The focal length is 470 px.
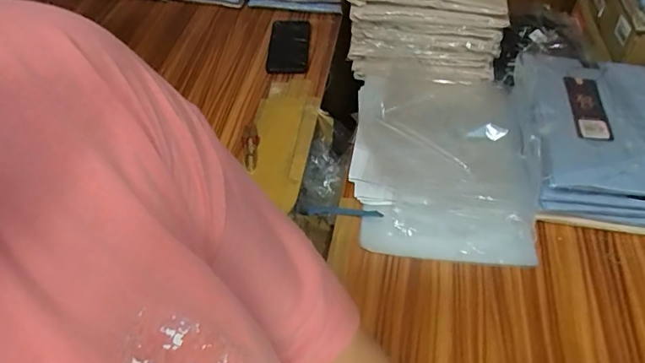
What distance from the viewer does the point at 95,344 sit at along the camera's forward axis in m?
0.187

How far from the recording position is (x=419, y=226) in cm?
64.0

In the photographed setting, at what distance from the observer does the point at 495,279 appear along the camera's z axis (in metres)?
0.607

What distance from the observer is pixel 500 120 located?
727 millimetres

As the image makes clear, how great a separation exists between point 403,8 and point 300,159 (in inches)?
11.91

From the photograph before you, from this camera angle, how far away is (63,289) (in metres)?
0.183

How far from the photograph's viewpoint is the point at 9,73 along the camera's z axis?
0.184 meters

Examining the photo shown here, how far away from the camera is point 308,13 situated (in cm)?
105.9

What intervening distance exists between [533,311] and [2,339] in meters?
0.576

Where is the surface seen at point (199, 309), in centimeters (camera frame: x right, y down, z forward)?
(-6.0, 6.2, 23.0)

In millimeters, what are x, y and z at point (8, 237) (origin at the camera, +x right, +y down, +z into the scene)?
(-115, 20, 173)

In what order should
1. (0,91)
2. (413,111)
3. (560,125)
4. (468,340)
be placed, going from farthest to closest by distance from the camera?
(413,111)
(560,125)
(468,340)
(0,91)

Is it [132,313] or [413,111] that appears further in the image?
[413,111]

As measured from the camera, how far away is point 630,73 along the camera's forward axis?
719 mm

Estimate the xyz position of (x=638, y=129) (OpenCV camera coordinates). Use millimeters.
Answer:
(429, -70, 642)

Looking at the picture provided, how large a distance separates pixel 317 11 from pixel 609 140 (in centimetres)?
67.7

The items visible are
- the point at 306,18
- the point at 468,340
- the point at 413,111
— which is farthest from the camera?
the point at 306,18

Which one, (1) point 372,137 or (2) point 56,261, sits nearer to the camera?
(2) point 56,261

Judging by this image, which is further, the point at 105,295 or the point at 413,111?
the point at 413,111

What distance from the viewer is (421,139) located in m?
0.679

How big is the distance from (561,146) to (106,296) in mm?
590

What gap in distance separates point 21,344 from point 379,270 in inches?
19.42

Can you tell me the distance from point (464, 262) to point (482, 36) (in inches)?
15.80
